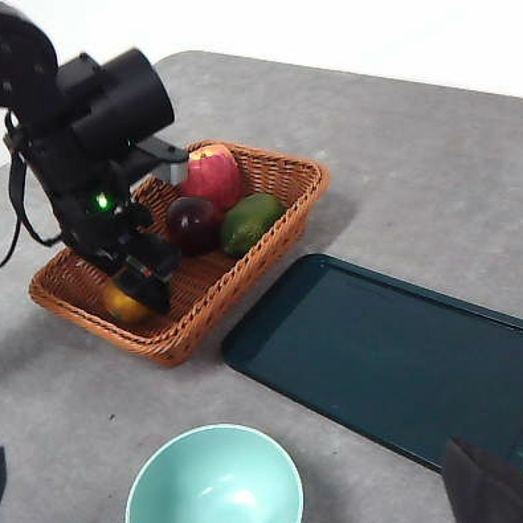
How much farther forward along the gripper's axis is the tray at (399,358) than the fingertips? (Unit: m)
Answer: 0.356 metres.
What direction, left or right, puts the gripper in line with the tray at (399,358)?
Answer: Right.
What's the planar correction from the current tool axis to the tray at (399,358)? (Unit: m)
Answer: 0.149 metres right; 0.145 metres down.
